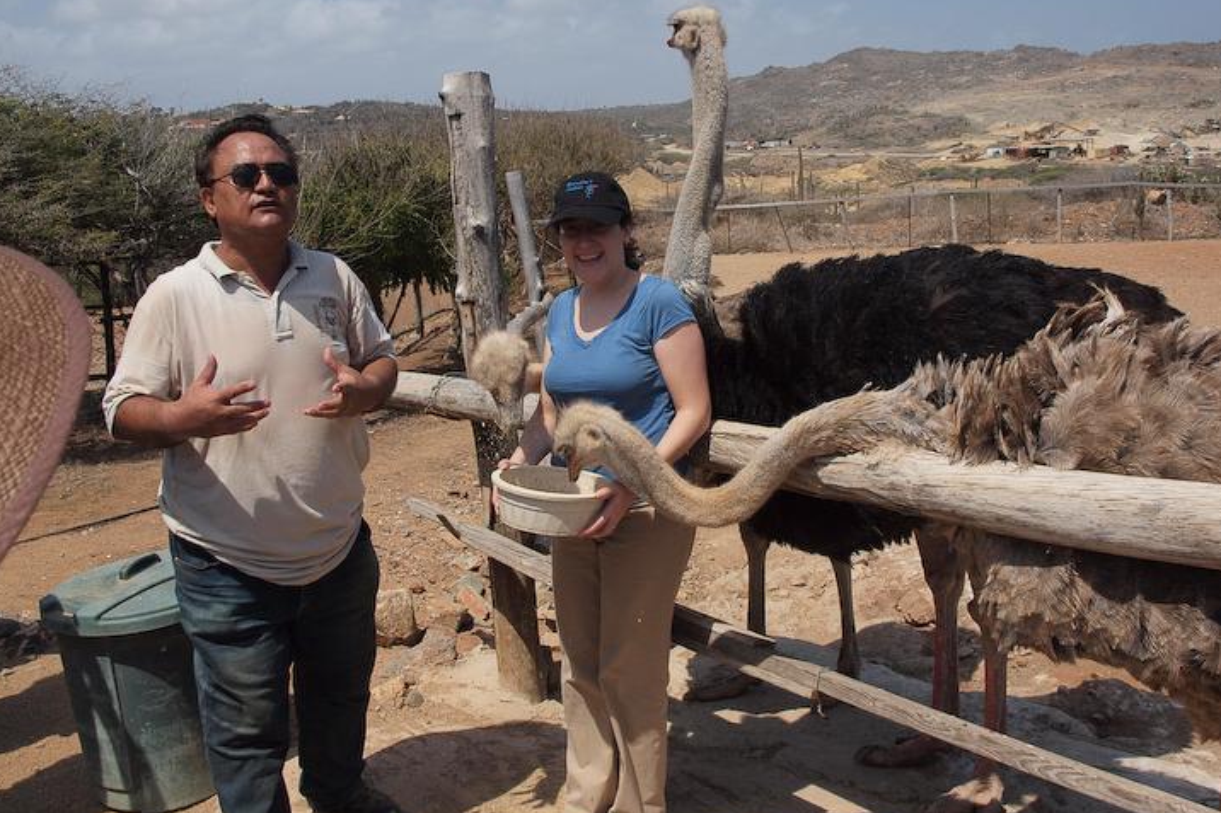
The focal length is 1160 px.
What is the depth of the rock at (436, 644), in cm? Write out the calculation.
Edges: (416, 648), (456, 648)
Actual size ~ 16.0 cm
Apparent size = 456 - 416 = 40 px
Depth = focal length * actual size / apparent size = 1160 * 16.0 / 40 = 464.0 cm
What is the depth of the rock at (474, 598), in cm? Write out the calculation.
Edges: (468, 571), (478, 625)
Actual size ~ 24.7 cm
Apparent size = sqrt((478 - 468)**2 + (625 - 571)**2) = 55 px
Depth = focal length * actual size / apparent size = 1160 * 24.7 / 55 = 520.9 cm
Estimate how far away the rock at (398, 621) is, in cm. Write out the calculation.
Edges: (398, 588), (398, 646)
Actual size ~ 23.5 cm
Apparent size = 646 - 588 = 58 px
Depth = focal length * actual size / apparent size = 1160 * 23.5 / 58 = 470.0 cm
